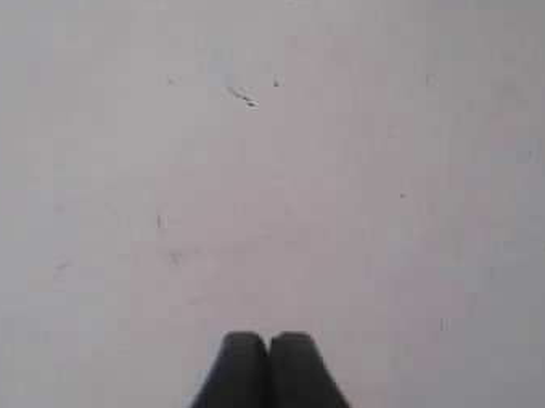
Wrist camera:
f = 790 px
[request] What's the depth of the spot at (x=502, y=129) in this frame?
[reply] 12.2 inches
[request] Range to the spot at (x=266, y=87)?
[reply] 12.4 inches
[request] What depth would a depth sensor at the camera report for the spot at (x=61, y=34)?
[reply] 12.9 inches
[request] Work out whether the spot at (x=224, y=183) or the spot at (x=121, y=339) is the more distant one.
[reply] the spot at (x=224, y=183)
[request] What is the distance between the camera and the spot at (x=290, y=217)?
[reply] 10.8 inches
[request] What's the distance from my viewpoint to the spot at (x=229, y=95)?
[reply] 12.3 inches
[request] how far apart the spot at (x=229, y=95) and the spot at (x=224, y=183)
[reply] 1.8 inches
